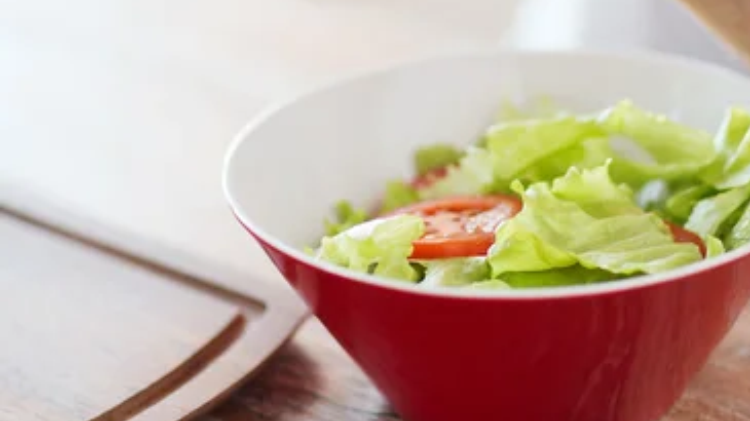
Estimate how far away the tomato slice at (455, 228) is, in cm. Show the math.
Opposite edges: (405, 212), (519, 200)
True size ≈ 4.1 cm
Apparent size = √((519 - 405)² + (212 - 200)²) = 115 px
Focal length ≈ 3070 px
Depth = focal length × true size / apparent size = 3070 × 4.1 / 115 = 109.5 cm
